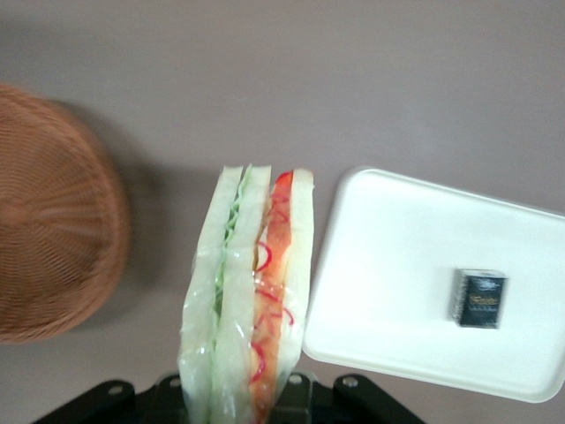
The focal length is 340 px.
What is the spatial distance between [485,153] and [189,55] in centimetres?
37.9

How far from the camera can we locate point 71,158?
399 mm

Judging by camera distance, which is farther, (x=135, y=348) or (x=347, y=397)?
(x=135, y=348)

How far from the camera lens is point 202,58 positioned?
1.308 ft

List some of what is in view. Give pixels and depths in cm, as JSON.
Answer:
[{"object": "sandwich", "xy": [248, 301], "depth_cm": 12.3}]

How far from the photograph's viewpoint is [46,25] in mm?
387

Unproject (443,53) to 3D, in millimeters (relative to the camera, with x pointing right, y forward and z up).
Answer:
(189, 404, 194)

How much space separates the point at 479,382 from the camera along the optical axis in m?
0.479

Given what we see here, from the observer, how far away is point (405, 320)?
459 mm

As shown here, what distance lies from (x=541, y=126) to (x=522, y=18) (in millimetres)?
129

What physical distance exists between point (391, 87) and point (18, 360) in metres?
0.596

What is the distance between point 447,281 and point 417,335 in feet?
0.276

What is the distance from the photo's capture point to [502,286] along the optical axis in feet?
1.422

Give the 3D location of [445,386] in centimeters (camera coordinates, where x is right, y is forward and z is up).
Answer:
(22.6, 47.9, -24.0)

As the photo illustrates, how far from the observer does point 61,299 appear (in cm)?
42.0

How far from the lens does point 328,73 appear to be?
15.96 inches

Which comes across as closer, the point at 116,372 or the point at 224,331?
the point at 224,331

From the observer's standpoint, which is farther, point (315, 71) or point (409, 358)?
point (409, 358)
